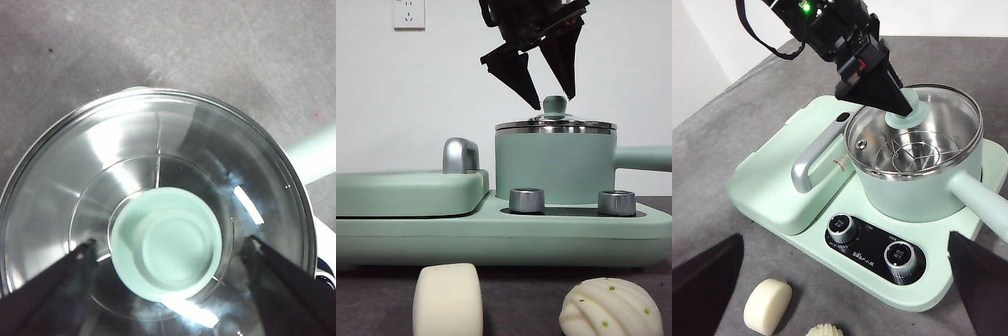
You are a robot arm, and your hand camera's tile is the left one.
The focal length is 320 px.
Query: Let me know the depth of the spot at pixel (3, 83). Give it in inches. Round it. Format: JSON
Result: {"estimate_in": 12}
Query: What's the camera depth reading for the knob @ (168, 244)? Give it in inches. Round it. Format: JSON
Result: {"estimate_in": 5}
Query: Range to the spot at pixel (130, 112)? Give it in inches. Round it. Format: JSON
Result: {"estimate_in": 7}
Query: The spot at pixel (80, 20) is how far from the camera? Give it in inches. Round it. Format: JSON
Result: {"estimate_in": 13}
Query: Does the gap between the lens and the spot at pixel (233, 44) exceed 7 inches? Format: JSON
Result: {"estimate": true}
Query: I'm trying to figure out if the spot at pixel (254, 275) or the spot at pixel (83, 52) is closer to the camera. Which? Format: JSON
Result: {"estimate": "spot at pixel (254, 275)"}
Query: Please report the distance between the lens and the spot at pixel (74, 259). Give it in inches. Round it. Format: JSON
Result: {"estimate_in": 4}
